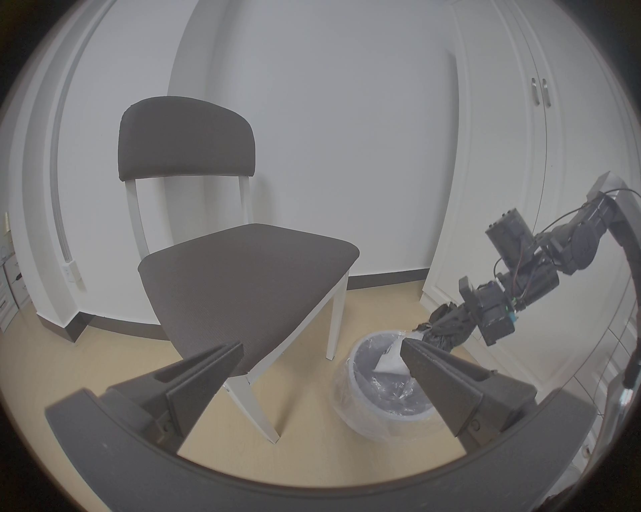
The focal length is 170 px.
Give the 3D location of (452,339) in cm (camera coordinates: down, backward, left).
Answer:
(14.7, -23.8, -23.3)

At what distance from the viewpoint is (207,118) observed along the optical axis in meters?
0.313

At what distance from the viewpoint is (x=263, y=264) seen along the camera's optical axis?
283 mm

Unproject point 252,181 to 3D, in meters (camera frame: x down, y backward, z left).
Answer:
(-0.305, -0.642, 0.275)

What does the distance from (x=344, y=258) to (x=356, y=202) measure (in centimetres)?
52.8

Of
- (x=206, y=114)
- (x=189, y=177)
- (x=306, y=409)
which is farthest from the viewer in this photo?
(x=189, y=177)

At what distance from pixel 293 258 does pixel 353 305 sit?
0.646m

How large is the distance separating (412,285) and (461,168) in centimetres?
76.2

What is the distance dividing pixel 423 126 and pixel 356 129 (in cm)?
39.8

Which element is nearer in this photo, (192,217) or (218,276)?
(218,276)

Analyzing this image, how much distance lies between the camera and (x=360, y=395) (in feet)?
0.847

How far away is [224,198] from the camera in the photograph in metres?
0.636

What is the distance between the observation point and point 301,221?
762 millimetres

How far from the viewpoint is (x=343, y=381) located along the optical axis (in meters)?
0.304

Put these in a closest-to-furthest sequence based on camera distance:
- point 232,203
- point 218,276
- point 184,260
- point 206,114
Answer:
point 218,276 → point 184,260 → point 206,114 → point 232,203

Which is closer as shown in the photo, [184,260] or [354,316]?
[184,260]

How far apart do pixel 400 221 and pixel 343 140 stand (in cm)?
51.5

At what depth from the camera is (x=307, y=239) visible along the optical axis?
414 millimetres

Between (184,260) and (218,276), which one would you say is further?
(184,260)

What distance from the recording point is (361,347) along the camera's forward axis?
1.221ft

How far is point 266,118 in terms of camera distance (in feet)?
1.782

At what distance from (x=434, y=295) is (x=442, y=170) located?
71.9cm

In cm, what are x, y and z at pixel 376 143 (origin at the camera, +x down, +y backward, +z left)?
(-51.8, -68.2, -25.8)
